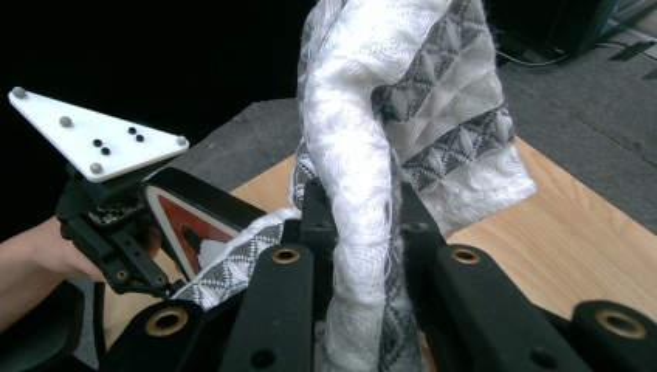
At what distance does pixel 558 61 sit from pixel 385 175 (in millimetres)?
1622

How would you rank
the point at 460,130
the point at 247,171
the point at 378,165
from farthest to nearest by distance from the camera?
the point at 247,171 → the point at 460,130 → the point at 378,165

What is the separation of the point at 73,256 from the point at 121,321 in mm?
234

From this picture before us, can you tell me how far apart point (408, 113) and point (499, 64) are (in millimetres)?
1568

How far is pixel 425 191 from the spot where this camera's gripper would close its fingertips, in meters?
0.025

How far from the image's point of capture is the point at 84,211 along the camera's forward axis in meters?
0.217

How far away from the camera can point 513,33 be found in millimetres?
1382

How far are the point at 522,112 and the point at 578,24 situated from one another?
340 mm

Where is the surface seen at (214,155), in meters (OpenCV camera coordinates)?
(-0.470, -0.125, 1.401)

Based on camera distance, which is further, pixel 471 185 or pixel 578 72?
pixel 578 72

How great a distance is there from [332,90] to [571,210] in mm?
419

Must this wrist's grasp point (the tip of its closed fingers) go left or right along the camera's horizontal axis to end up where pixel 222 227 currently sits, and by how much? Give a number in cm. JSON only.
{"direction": "left", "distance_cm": 5.5}

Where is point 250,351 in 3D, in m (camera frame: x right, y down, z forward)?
(-0.011, 0.024, 0.049)

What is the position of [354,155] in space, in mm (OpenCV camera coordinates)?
(6, -7, 76)

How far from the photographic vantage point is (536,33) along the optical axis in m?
1.300

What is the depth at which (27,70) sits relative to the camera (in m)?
0.851

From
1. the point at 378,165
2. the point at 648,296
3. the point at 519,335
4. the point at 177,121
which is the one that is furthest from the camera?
the point at 177,121

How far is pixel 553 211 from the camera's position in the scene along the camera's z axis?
0.389 metres

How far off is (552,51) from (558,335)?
1.632m

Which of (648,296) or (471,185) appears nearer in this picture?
(471,185)

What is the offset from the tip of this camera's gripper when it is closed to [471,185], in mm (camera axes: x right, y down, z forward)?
(39, -7, -2)

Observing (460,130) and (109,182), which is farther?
(109,182)

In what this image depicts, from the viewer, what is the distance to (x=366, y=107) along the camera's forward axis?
79 millimetres

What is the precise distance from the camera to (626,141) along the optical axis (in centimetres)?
110.1

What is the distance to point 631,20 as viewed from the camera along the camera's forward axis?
129.2 centimetres

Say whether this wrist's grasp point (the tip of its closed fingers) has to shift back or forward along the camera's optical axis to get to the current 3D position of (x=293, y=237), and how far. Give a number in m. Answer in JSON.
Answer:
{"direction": "back", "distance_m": 0.029}

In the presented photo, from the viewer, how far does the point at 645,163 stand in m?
1.049
